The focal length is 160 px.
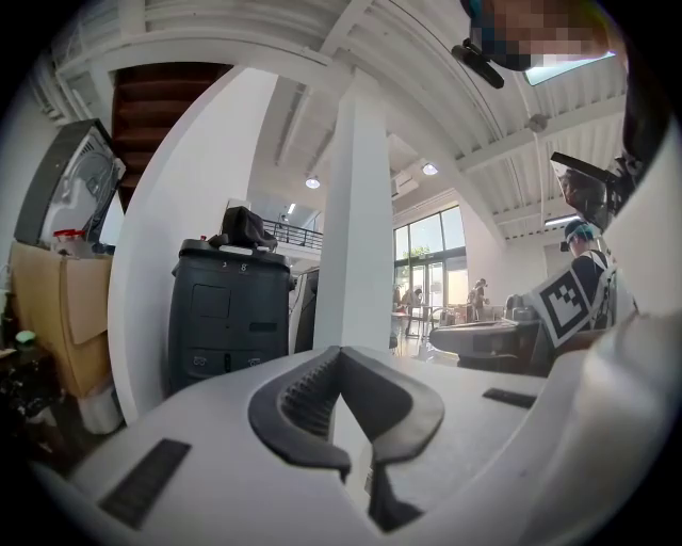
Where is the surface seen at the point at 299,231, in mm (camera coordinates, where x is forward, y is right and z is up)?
(6731, -1723, 1628)

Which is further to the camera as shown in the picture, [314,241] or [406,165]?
[314,241]

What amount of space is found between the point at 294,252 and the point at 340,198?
6.21 meters

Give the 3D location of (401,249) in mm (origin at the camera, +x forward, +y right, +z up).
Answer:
(6982, 2776, 934)

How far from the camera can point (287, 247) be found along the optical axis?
6355 mm

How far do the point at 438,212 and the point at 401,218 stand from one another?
1.61 meters

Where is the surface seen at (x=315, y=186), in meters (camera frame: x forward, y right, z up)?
(5.574, -0.892, 3.121)

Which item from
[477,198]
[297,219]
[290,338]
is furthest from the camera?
[297,219]

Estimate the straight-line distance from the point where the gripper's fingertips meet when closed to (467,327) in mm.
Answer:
134

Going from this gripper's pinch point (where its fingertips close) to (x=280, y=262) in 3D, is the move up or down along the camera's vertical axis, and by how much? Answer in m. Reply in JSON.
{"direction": "up", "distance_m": 0.083}

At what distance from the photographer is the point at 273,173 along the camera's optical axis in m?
4.81

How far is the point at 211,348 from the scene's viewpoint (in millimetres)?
501

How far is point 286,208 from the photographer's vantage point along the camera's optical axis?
5.86 m

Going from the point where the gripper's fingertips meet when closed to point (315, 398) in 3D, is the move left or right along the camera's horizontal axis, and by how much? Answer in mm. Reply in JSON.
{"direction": "left", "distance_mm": 21}

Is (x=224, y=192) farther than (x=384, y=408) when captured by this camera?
Yes

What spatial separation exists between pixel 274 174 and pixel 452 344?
6.25m

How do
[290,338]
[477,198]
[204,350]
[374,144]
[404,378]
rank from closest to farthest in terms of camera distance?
[404,378] → [204,350] → [374,144] → [290,338] → [477,198]

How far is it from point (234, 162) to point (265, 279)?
1.75m

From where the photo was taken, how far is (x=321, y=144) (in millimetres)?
3905

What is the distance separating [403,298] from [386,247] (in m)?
5.71

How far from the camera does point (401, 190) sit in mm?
5705

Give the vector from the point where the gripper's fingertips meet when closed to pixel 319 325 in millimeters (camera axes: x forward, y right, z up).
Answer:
(506, -90, -170)

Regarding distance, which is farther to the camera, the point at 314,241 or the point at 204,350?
the point at 314,241

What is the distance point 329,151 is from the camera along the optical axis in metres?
4.26

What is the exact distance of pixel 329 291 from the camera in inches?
22.43

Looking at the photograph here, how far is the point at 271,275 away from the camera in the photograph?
685mm

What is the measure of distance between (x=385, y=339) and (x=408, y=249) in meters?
6.89
